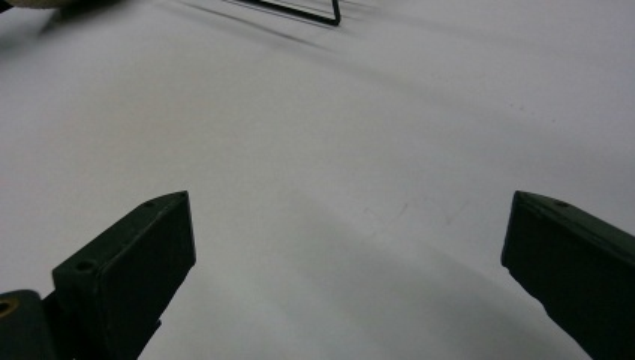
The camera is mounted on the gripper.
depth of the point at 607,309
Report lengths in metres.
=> 0.064 metres.
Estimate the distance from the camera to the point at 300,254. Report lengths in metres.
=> 0.142 metres.
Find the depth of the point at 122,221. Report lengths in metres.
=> 0.074 metres.
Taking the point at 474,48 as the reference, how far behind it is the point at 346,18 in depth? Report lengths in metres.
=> 0.052 metres.
